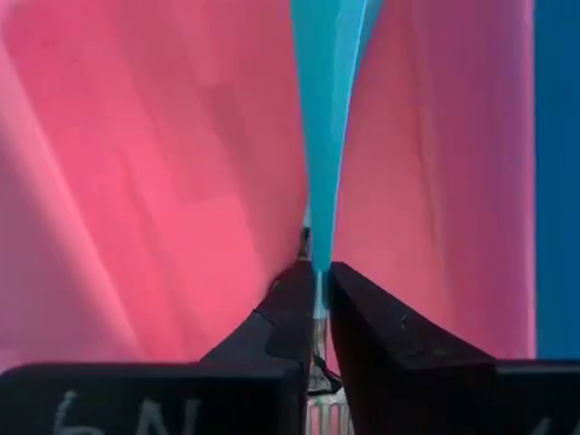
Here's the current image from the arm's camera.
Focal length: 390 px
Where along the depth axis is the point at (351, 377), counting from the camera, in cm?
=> 8.5
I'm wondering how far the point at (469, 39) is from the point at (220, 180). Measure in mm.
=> 117
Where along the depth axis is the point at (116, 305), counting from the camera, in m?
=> 0.208
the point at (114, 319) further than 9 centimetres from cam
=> Yes
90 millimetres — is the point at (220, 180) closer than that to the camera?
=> No
